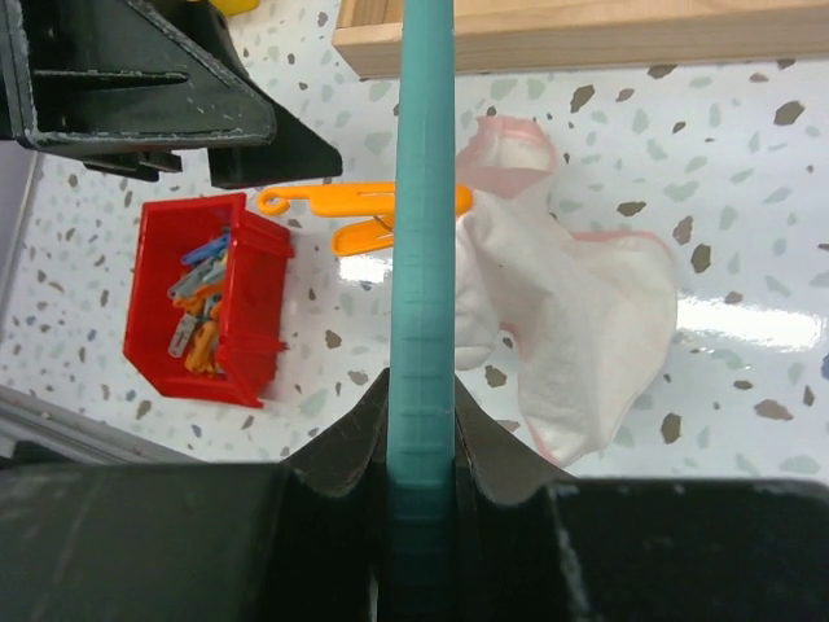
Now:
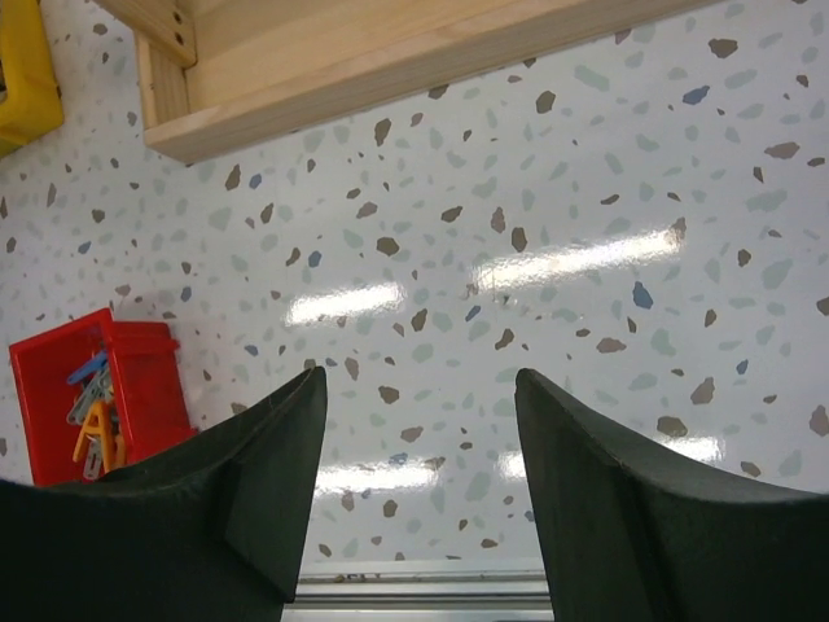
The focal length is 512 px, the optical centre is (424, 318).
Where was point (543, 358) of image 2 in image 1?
[684, 398]
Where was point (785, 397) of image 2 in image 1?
out of view
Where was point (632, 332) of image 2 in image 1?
[806, 404]
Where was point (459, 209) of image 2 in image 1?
[641, 205]
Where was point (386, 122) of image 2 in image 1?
[589, 89]
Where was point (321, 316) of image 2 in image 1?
hidden
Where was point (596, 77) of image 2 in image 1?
out of view
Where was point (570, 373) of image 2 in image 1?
[711, 425]
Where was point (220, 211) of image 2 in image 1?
[380, 135]
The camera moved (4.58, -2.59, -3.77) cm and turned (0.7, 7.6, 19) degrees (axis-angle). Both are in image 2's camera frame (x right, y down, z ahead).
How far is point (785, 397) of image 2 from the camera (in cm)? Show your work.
Same point in image 1: out of view, so can't triangulate
Depth ≈ 35.6 cm
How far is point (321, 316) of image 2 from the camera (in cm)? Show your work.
Same point in image 1: hidden, so can't triangulate
Depth ≈ 46.0 cm
